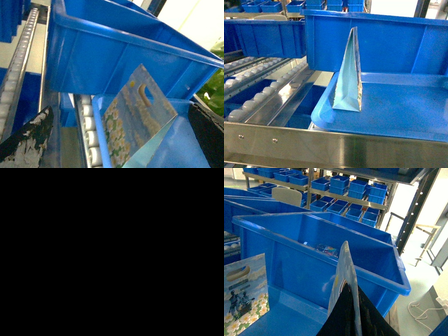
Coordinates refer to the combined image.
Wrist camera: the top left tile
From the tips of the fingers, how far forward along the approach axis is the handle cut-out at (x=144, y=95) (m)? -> 0.130m
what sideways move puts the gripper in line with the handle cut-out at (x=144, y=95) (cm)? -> right 4.7cm
